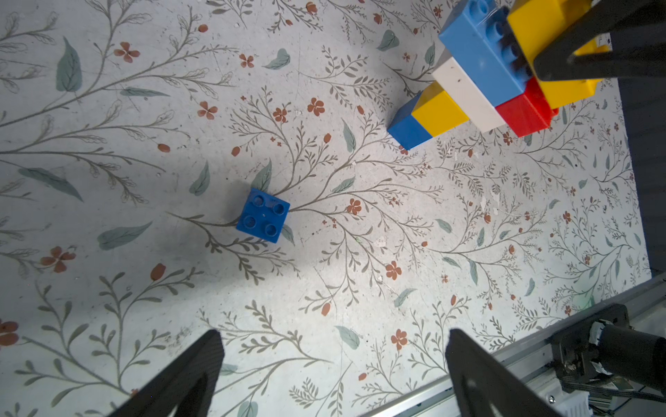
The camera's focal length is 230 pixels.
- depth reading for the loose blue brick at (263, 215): 0.176m
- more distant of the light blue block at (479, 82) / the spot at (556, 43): the light blue block at (479, 82)
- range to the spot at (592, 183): 0.397m
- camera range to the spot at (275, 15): 0.214m
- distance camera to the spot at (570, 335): 0.325m
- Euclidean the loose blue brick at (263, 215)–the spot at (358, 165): 0.106m
